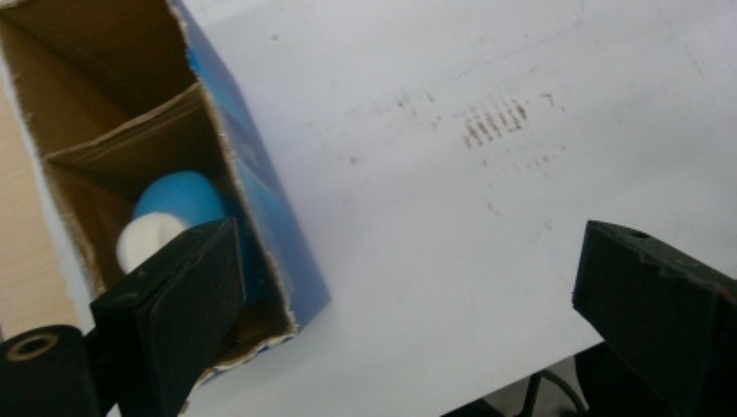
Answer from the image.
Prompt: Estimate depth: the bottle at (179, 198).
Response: About 0.201 m from the camera.

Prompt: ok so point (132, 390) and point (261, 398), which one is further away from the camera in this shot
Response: Probably point (261, 398).

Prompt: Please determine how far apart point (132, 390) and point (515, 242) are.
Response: roughly 0.359 m

